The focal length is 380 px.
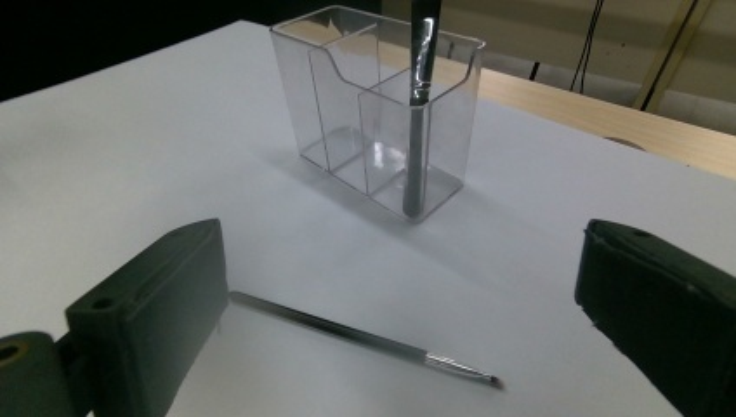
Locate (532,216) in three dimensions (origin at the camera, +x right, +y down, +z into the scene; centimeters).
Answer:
(10.7, 0.6, 24.4)

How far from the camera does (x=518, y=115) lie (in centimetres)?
33.0

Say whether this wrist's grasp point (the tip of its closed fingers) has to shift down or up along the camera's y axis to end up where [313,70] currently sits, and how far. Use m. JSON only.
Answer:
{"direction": "up", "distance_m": 0.091}

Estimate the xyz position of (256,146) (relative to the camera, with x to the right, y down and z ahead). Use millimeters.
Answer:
(-96, -52, 325)

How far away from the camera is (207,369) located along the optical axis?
18.6 cm

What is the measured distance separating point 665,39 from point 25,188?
144.9 centimetres

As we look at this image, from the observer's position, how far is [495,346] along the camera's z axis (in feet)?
0.60

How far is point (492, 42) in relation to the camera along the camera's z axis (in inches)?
55.59

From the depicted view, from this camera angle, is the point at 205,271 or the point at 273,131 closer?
the point at 205,271

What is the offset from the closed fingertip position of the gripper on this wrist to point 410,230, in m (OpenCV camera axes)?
(0.019, 0.008, 0.131)

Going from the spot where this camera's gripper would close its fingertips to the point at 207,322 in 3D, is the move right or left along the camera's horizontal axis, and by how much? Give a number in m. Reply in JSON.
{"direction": "left", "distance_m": 0.043}

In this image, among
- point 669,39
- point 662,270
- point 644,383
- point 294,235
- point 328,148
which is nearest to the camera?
point 662,270

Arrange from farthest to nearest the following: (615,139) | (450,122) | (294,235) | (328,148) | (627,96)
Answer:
(627,96) → (615,139) → (328,148) → (294,235) → (450,122)

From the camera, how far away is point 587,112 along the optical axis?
369 millimetres

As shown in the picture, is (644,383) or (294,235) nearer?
(644,383)

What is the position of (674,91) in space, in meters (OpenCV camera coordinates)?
(0.933, -0.353, 1.137)

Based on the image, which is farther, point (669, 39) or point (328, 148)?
point (669, 39)

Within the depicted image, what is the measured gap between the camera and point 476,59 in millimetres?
202

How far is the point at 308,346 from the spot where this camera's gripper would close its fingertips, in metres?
0.11

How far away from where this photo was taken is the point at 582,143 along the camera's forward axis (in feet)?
0.97

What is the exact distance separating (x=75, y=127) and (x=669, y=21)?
1391 mm

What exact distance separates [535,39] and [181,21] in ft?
3.65

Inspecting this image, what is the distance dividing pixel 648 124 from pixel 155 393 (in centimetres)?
42.4

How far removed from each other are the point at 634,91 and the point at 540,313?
1.56 m

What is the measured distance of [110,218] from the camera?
0.27 metres

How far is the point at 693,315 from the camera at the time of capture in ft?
0.20

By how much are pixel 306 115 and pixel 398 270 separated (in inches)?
5.02
